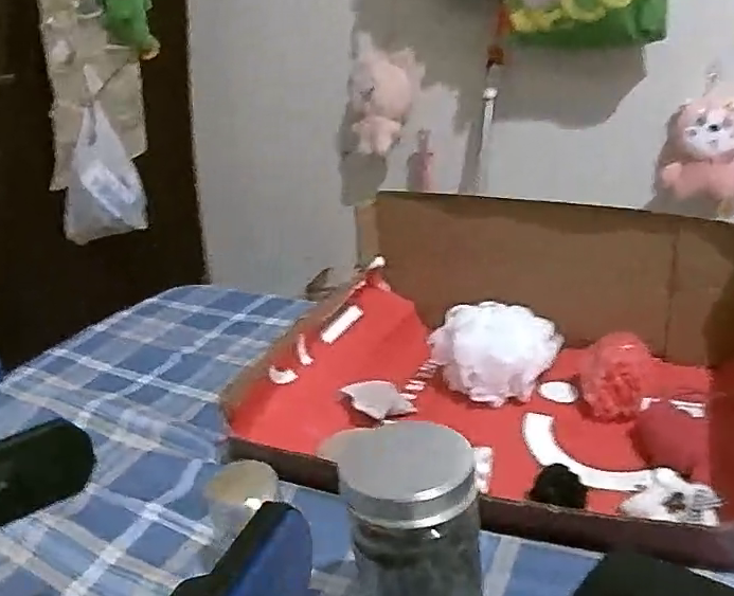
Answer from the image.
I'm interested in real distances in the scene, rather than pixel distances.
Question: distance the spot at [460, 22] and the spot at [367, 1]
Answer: 255mm

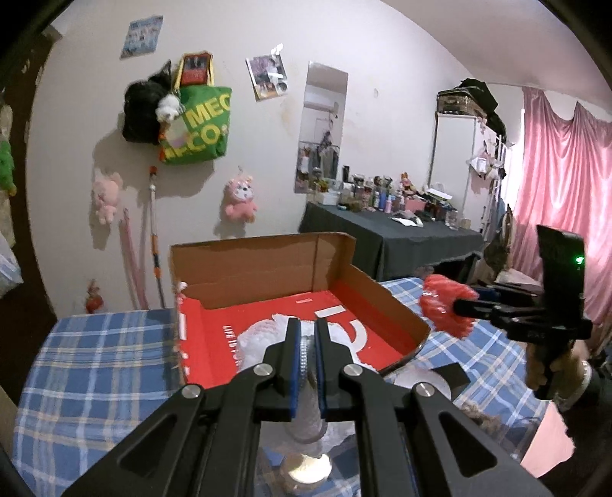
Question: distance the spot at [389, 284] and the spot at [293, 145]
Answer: 1030mm

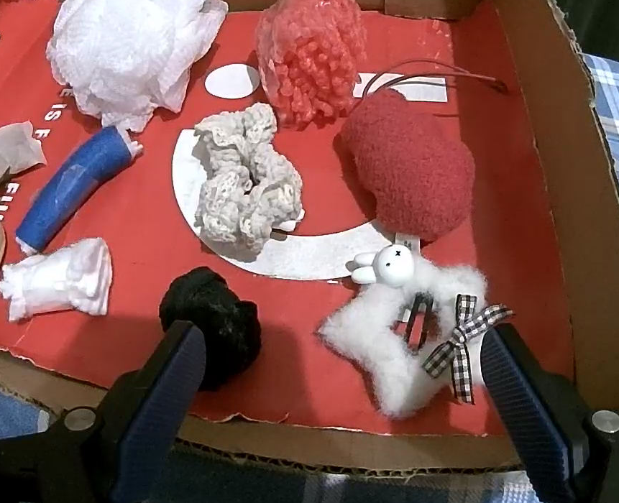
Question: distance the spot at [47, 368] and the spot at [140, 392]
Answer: 98mm

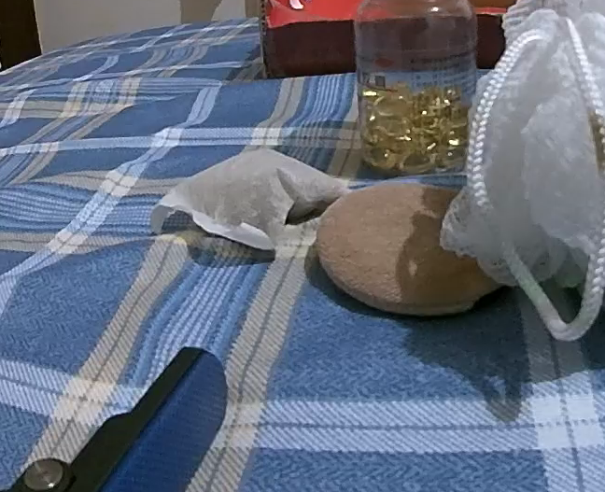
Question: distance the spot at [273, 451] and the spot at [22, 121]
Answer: 297mm

